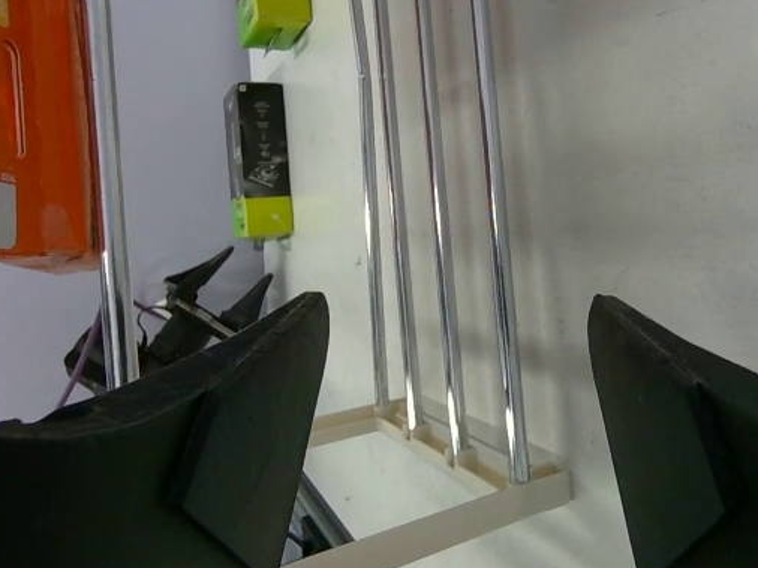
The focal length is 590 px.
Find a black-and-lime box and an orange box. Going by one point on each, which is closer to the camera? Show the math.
Black-and-lime box: at (256, 135), depth ≈ 69.6 cm
Orange box: at (39, 224), depth ≈ 18.6 cm
Compare the depths: 18.6 < 69.6
Answer: orange box
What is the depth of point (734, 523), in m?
0.071
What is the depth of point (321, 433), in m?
0.396
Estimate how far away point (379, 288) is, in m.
0.465
